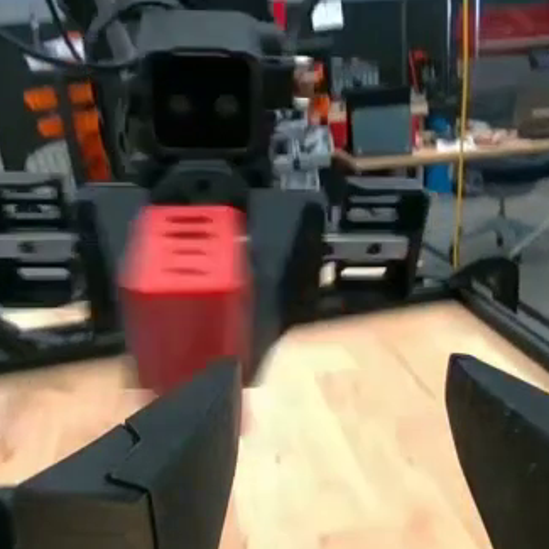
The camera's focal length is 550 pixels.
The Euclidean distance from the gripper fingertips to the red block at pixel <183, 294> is 44 mm.
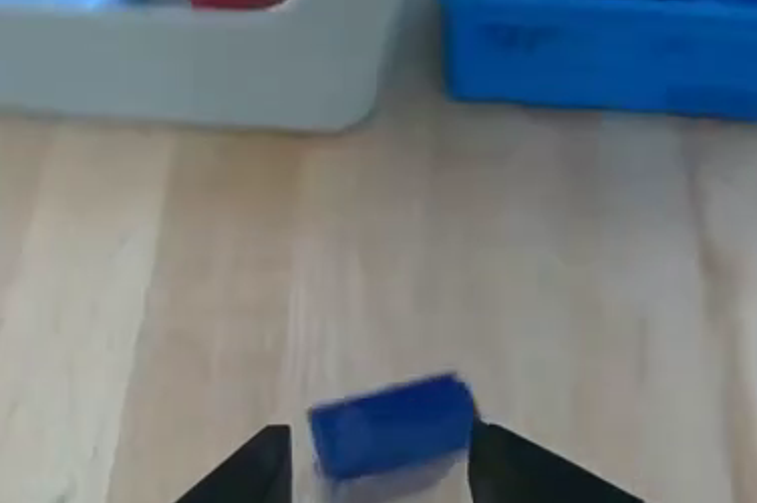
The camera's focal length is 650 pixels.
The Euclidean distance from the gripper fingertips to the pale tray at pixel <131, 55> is 155 mm.
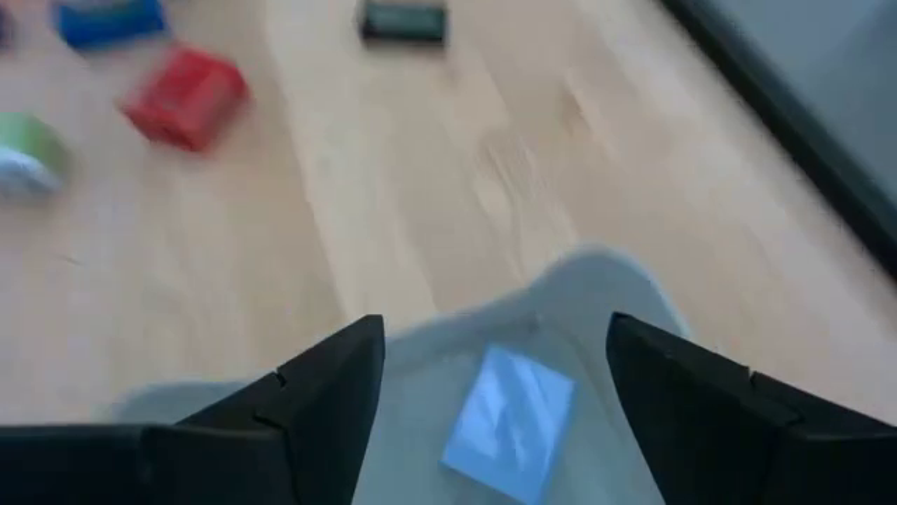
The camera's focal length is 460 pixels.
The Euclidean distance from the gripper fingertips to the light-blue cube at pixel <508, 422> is 94 mm.
